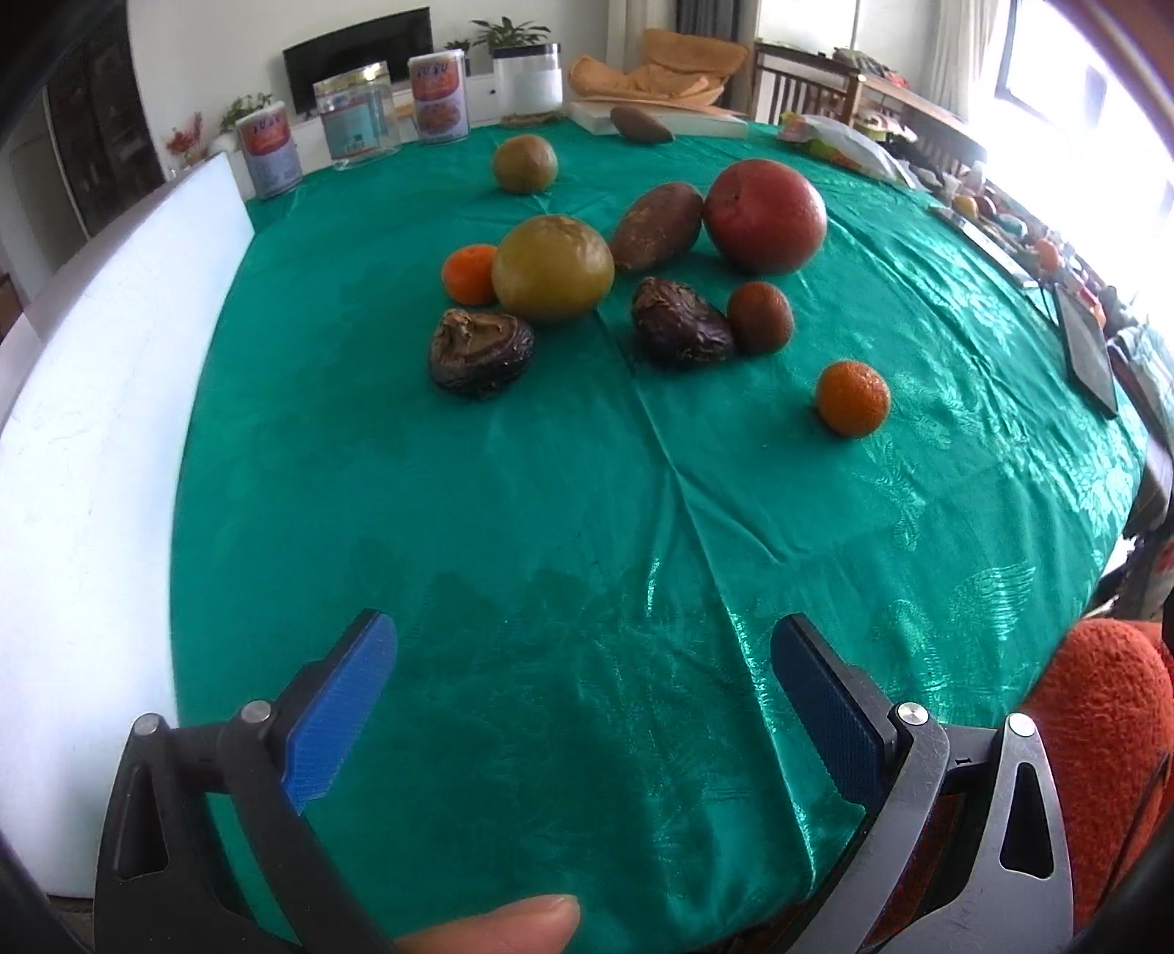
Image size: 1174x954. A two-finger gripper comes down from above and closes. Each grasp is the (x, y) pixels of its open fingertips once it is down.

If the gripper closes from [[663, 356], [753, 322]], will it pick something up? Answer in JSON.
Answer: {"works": false, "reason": "too_narrow"}

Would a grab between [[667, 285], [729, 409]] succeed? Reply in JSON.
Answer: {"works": true}

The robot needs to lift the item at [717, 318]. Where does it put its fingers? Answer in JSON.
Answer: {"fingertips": [[610, 340], [795, 336]]}

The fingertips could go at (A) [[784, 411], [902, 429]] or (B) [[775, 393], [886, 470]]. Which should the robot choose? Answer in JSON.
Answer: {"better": "A", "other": "slips"}

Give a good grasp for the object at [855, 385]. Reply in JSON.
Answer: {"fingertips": [[792, 374], [896, 449]]}

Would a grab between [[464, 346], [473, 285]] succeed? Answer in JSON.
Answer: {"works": false, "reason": "finger_hits_object"}

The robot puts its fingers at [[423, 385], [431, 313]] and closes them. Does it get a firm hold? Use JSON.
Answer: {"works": false, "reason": "slips"}

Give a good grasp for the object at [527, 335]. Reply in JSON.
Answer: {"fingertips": [[406, 344], [577, 390]]}

